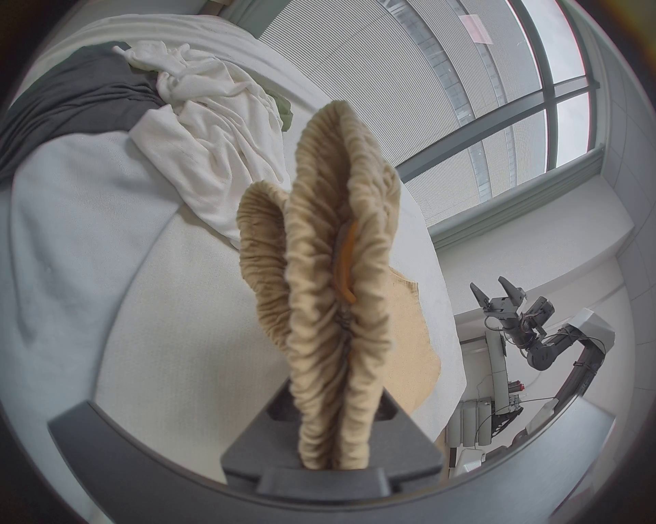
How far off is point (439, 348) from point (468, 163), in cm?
about 146.7 centimeters
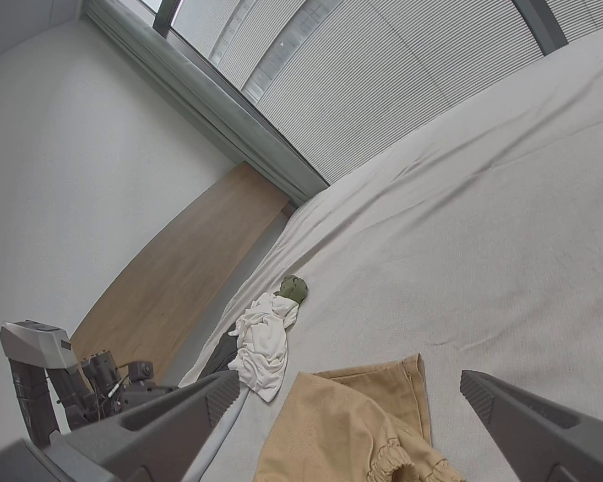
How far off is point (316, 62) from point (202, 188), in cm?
about 90.9 centimeters
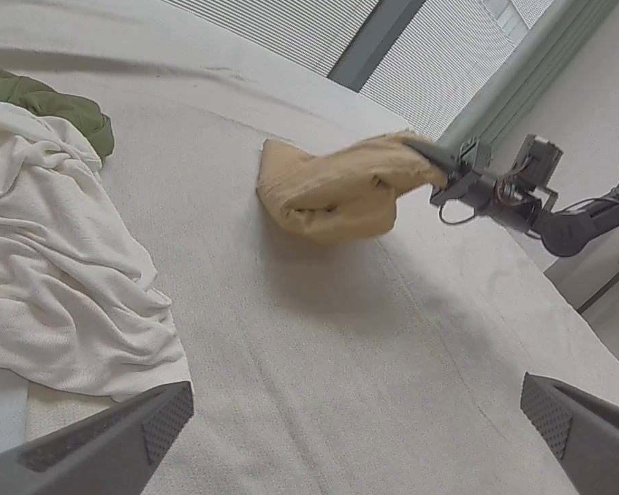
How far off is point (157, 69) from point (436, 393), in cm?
about 60.6 centimeters
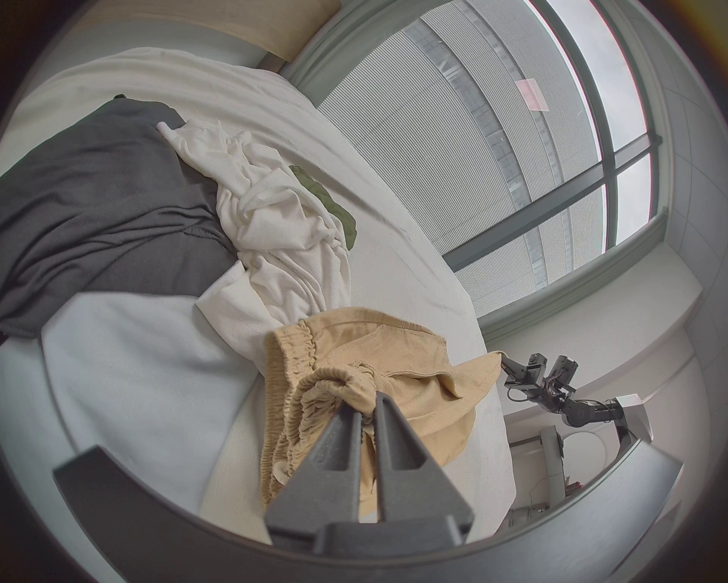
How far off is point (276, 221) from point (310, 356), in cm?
about 11.3 centimeters
